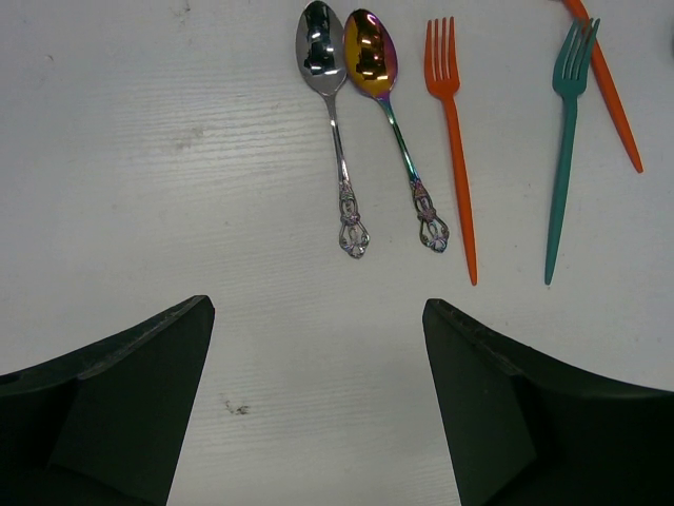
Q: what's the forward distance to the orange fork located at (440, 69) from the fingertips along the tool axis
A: 19.3 cm
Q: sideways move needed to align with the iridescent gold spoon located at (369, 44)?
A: 2.7 cm to the right
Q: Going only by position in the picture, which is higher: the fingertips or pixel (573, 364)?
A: the fingertips
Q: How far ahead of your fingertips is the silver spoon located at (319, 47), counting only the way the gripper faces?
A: 18.2 cm
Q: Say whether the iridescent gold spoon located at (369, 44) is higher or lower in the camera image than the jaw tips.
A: higher
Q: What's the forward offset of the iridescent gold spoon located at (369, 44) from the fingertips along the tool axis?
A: 18.5 cm
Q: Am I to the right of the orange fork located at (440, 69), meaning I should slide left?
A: no
